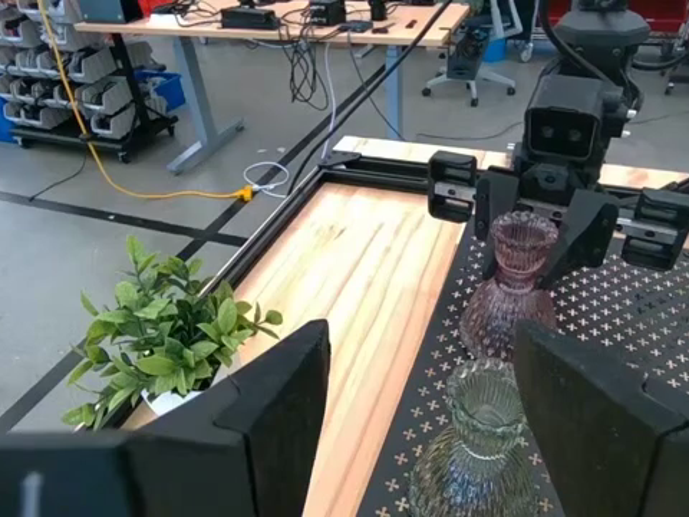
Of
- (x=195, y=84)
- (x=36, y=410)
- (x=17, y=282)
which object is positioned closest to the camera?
(x=36, y=410)

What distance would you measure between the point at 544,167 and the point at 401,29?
1989 mm

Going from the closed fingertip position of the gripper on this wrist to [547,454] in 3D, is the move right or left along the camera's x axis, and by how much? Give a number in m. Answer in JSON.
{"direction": "right", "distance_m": 0.020}

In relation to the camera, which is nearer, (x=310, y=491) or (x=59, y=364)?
(x=310, y=491)

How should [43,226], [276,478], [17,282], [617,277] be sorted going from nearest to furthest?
1. [276,478]
2. [617,277]
3. [17,282]
4. [43,226]

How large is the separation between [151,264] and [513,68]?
4.354 m

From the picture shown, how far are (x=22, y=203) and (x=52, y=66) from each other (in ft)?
2.794

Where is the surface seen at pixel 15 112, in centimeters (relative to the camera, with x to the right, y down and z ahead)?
(-223.1, -99.1, 333.6)

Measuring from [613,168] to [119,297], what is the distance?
78.4 centimetres

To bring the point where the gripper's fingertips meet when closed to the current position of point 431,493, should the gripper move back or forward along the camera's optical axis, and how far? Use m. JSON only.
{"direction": "forward", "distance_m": 0.131}

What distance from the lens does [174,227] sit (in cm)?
247.5

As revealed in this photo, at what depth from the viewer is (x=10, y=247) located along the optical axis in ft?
7.998

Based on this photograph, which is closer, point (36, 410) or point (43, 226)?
point (36, 410)

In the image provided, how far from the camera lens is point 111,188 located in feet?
9.371

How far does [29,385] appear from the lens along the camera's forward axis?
5.640ft

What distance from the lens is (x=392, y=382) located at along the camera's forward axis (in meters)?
0.474

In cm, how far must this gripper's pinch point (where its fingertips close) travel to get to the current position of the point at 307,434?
3.6

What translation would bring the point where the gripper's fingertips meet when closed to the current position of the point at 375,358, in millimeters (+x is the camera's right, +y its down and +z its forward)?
(15, 88, 392)

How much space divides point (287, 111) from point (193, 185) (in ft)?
3.876

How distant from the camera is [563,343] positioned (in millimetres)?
87

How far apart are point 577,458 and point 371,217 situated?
654 mm

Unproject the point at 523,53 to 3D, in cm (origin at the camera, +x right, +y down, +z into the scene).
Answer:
(158.7, -181.7, 400.0)

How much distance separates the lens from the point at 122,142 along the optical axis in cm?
309.1

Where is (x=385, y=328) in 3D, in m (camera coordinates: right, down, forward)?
(0.048, 0.080, 0.534)

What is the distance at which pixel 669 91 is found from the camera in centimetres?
344.2

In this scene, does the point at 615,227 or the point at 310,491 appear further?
the point at 310,491

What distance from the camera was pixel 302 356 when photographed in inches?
3.29
